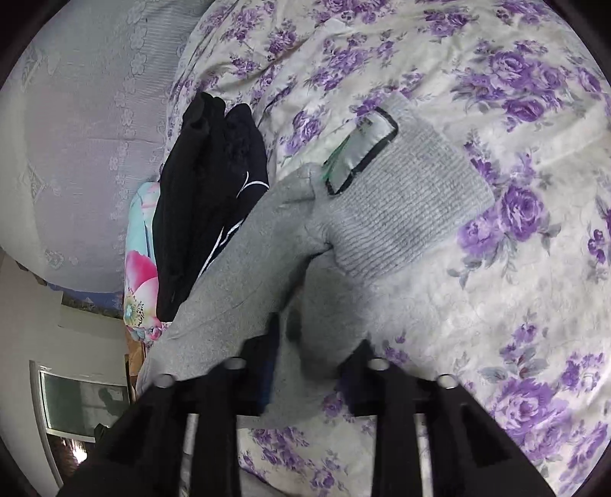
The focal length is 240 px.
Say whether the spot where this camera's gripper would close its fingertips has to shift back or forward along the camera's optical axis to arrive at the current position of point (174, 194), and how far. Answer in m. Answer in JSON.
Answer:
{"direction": "forward", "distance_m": 0.048}

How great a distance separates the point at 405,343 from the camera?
0.093 metres

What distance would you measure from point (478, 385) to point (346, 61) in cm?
24.9

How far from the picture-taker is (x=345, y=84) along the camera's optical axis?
14.8cm

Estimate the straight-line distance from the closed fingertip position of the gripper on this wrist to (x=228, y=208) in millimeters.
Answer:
117

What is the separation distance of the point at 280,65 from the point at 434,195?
0.890 ft

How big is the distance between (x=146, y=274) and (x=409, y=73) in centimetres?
60.8

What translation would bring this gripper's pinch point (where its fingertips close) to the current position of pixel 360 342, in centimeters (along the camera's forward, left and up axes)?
(-3.0, -2.3, 0.0)

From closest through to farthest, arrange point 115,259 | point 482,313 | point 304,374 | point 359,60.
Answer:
point 482,313 < point 304,374 < point 359,60 < point 115,259

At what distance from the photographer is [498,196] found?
0.068 meters

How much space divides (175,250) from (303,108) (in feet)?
0.609

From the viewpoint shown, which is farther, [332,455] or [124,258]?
[124,258]

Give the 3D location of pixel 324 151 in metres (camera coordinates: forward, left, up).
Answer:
(0.149, -0.011, 0.074)

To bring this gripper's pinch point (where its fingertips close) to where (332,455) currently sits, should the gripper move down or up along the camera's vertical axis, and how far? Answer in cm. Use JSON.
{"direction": "down", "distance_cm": 8.1}

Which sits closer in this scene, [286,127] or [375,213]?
[375,213]

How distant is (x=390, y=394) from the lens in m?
0.062

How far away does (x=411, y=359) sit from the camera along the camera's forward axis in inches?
3.50

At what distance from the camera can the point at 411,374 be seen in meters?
0.087

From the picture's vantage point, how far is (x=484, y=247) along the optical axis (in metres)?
0.073

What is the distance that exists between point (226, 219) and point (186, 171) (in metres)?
0.056

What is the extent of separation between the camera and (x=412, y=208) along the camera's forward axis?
82mm

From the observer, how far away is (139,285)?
1.496 feet

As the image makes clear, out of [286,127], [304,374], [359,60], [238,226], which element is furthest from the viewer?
[238,226]

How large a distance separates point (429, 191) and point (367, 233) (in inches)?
1.25

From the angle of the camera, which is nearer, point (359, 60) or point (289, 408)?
point (289, 408)

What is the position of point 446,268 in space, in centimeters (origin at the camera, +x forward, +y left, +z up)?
(8.4, -5.7, -0.3)

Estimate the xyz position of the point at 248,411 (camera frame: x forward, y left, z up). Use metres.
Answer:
(0.066, 0.020, -0.051)
